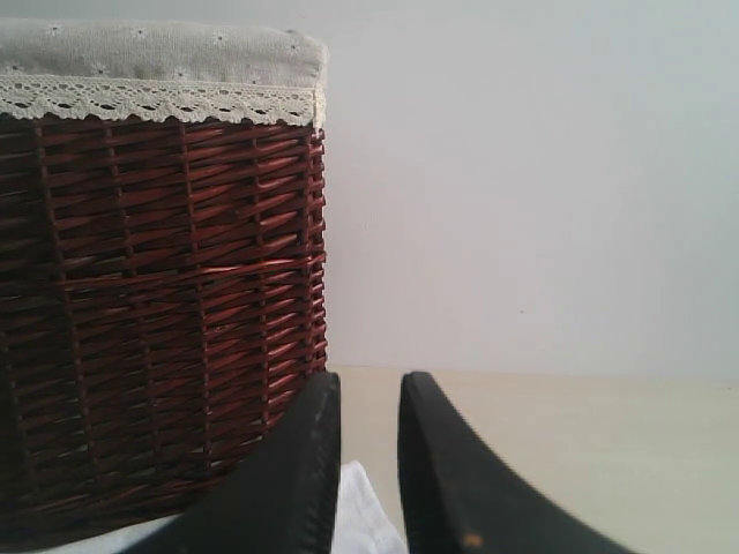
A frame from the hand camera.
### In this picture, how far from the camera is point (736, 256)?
About 22.9 in.

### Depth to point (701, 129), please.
21.4 in.

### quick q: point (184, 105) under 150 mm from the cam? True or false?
False.

